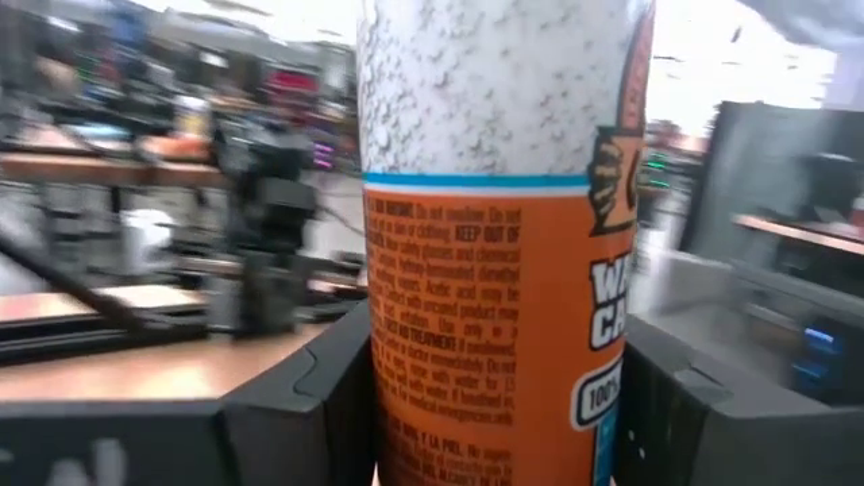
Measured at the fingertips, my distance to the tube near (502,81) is 6.6 cm.
